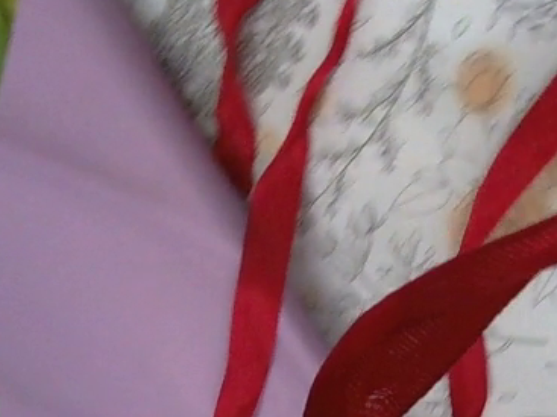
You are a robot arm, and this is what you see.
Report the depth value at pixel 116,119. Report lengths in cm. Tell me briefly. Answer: Somewhere near 25.2 cm.
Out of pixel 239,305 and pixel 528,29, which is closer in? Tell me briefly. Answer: Pixel 528,29 is in front.
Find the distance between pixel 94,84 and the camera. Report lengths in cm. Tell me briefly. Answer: Somewhere near 25.5 cm.
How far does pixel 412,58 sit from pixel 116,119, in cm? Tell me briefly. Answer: 12.1 cm
